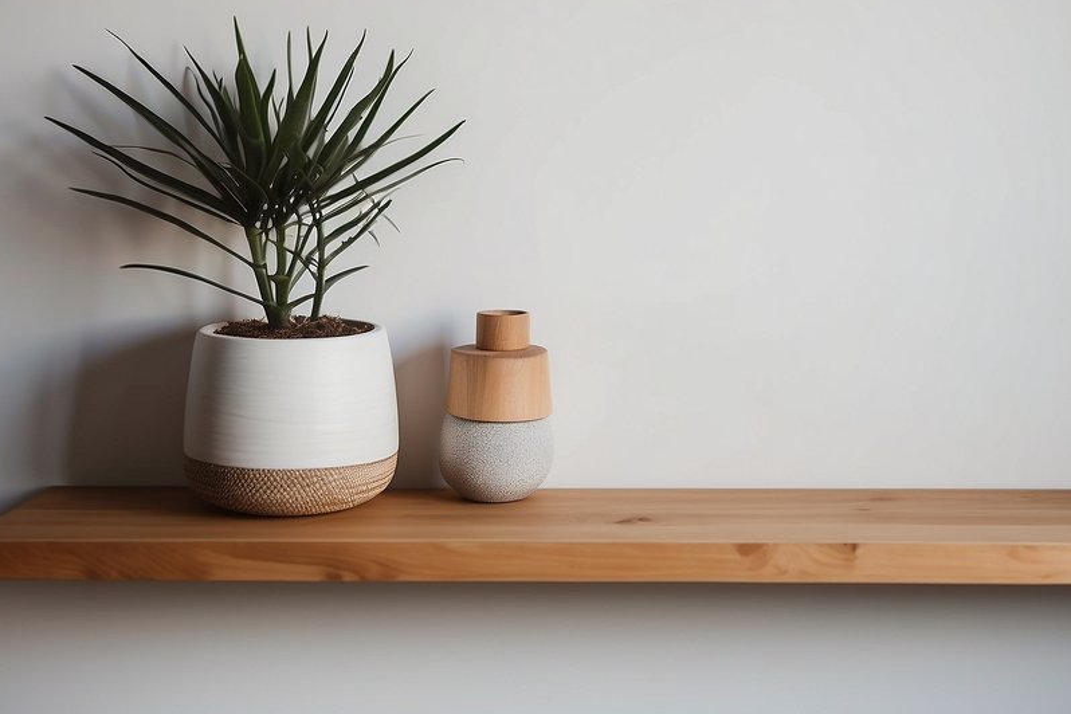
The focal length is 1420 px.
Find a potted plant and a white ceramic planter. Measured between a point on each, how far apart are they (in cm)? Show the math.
Potted plant: at (291, 251), depth ≈ 109.2 cm
White ceramic planter: at (290, 422), depth ≈ 103.8 cm
Offset across the image ≈ 12.4 cm
Depth offset = 109.2 - 103.8 = 5.4 cm
Distance = sqrt(offset across the image^2 + depth offset^2) = sqrt(12.4^2 + 5.4^2) = 13.5 cm
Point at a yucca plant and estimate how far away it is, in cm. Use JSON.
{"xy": [270, 168], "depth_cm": 104.5}
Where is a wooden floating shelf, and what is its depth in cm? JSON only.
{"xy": [757, 534], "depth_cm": 103.4}
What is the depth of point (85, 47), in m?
1.14
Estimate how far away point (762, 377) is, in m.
1.15
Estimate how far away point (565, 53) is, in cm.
114.2
